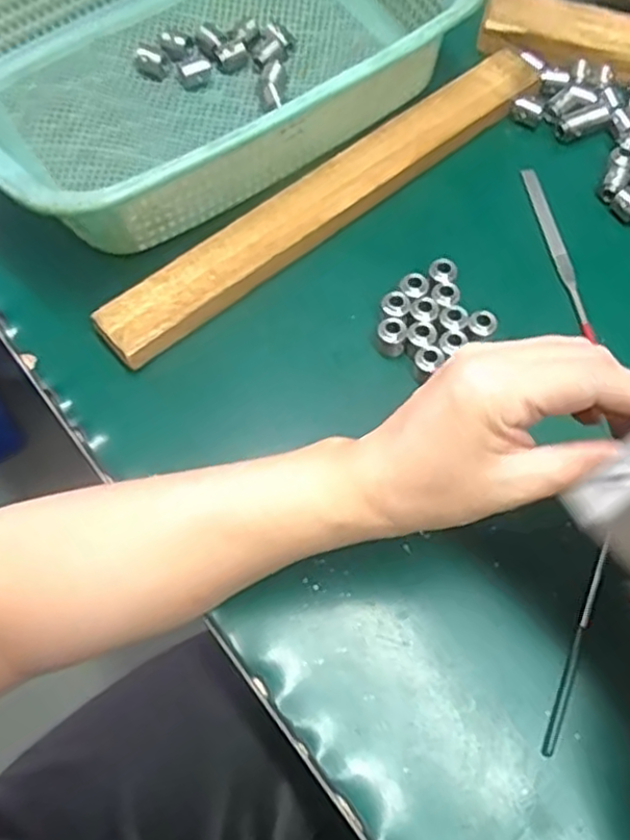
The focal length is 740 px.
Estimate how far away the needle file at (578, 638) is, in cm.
34.4
